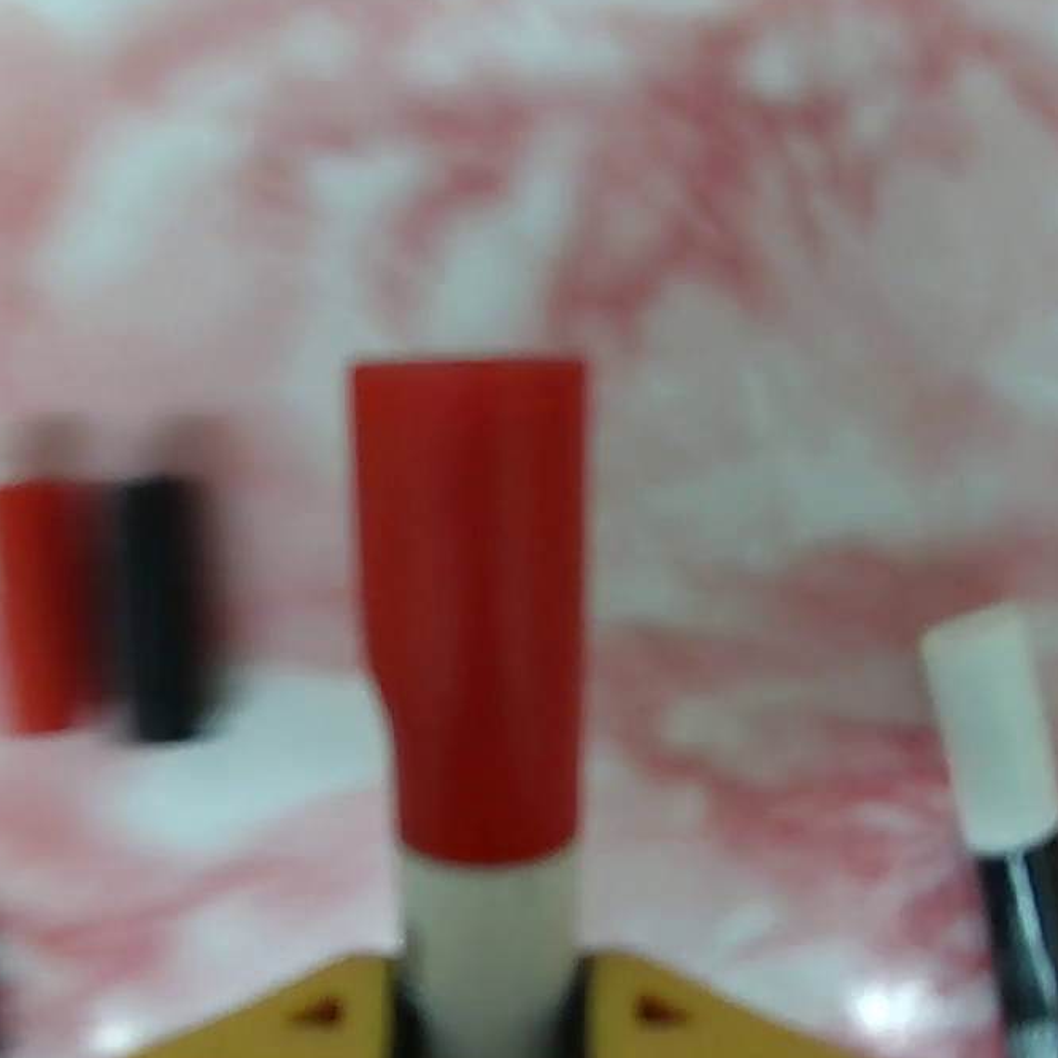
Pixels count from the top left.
Swinging the camera right or left: which one points it more away from the white cap at (993, 733)?
left
If the camera were focused on the white cap at (993, 733), would switching to the red cap at (471, 456) mean focusing nearer?
yes
If a strip of tape covers one side edge of the picture far enough to hide the red cap at (471, 456) but not the white cap at (993, 733), which edge is it on: right or left?
left
Switching sharp focus from the red cap at (471, 456) to the white cap at (993, 733), should the focus distance move nearer or farther?
farther
